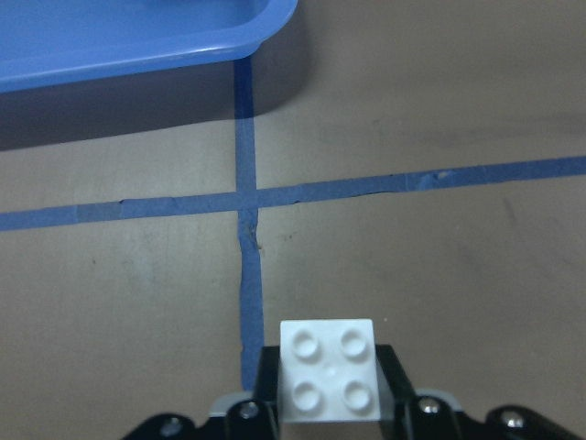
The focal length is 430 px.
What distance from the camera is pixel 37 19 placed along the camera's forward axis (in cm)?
26.7

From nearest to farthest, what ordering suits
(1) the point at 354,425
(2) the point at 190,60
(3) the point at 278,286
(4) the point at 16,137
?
(1) the point at 354,425, (3) the point at 278,286, (2) the point at 190,60, (4) the point at 16,137

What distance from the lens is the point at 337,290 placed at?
0.605 feet

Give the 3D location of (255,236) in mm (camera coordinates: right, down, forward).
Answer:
(-18, 8, 197)

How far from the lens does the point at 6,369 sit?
181 mm

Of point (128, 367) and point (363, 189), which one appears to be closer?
point (128, 367)

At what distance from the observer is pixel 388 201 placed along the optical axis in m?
0.20

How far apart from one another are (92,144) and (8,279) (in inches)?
3.04

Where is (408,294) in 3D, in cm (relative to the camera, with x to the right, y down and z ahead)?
(4.8, 3.2, 18.1)

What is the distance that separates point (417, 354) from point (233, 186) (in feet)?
0.37

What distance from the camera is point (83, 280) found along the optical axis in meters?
0.20

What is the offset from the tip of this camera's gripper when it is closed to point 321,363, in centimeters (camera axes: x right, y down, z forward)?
(-0.3, -0.9, -1.6)

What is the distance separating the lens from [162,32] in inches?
9.97

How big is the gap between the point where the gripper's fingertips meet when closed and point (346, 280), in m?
0.04

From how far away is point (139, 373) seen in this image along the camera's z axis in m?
0.18

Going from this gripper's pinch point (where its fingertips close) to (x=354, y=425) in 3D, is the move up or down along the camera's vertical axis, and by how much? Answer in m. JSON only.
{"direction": "down", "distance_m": 0.021}

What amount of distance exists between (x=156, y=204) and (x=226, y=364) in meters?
0.08

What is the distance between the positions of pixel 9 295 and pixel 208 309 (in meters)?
0.09

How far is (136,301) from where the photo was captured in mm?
189

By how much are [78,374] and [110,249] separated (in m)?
0.06

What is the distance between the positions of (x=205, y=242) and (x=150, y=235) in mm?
27

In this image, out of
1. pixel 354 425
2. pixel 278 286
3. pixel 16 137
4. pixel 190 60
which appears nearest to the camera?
pixel 354 425

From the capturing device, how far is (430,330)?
6.88 inches

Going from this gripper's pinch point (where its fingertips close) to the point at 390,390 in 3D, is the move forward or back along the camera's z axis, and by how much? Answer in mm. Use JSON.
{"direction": "back", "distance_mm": 33}

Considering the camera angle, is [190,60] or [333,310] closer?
[333,310]

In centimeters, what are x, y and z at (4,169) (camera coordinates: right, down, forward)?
(-15.2, -2.7, 22.2)

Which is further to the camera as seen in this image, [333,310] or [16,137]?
[16,137]
